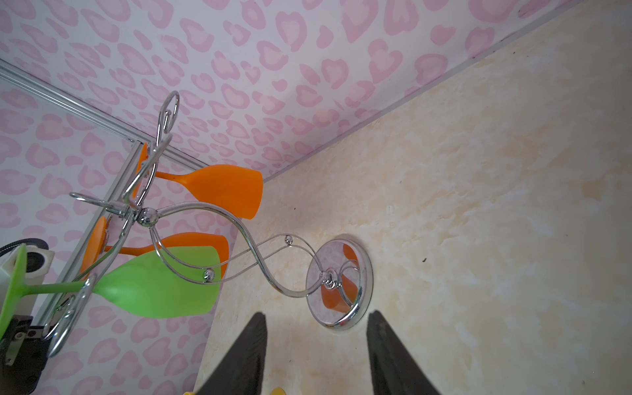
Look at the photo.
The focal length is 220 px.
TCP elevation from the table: 24.9 centimeters
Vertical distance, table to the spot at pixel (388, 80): 3.8 centimeters
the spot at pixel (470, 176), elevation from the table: 0.0 centimeters
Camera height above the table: 32.1 centimeters
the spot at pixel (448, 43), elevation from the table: 3.3 centimeters
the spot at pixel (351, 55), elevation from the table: 12.6 centimeters
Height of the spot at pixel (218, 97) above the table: 27.1 centimeters
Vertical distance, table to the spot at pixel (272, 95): 18.0 centimeters
